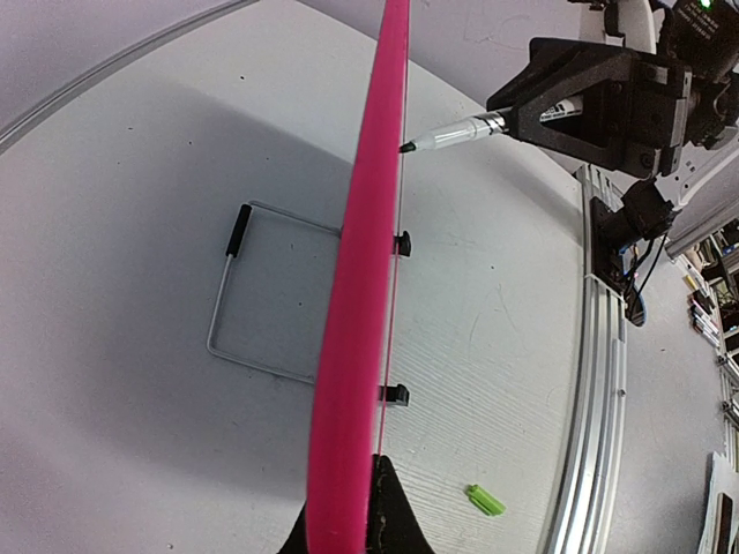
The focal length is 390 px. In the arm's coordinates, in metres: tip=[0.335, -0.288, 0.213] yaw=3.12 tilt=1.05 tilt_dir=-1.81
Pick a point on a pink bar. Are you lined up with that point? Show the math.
Pink bar: at (344, 404)
Going straight down, the gripper lands at: (263, 481)
Offset right in the picture ≈ -0.022 m (measured parallel to the ground, though from here the point appears right of the landing spot)
Offset up in the picture ≈ 0.006 m
Picture right, in the arm's axes = (cos(yaw), sin(yaw)) = (cos(3.12), sin(3.12)) = (-1.000, 0.022)
Picture up, in the arm's axes = (-sin(yaw), cos(yaw)) = (-0.022, -1.000)
Move = offset right · picture right + offset up · picture up = -0.022 · (-1.000, 0.022) + 0.006 · (-0.022, -1.000) = (0.022, -0.006) m
Goal = tip + move = (0.335, -0.288) + (0.022, -0.006) = (0.357, -0.294) m
Length of the move = √(0.022² + (-0.006)²) = 0.023 m
Lined up (within 0.02 m)? 0.023 ≥ 0.02, so no
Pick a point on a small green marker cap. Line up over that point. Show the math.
Small green marker cap: at (491, 507)
Going straight down, the gripper lands at: (263, 481)
Offset right in the picture ≈ 0.206 m
Offset up in the picture ≈ -0.027 m
Picture right, in the arm's axes = (cos(yaw), sin(yaw)) = (cos(3.12), sin(3.12)) = (-1.000, 0.022)
Picture up, in the arm's axes = (-sin(yaw), cos(yaw)) = (-0.022, -1.000)
Move = offset right · picture right + offset up · picture up = 0.206 · (-1.000, 0.022) + (-0.027) · (-0.022, -1.000) = (-0.205, 0.032) m
Goal = tip + move = (0.335, -0.288) + (-0.205, 0.032) = (0.130, -0.256) m
Length of the move = √((-0.205)² + 0.032²) = 0.207 m
Lined up already (within 0.02 m)? 0.207 ≥ 0.02, so no
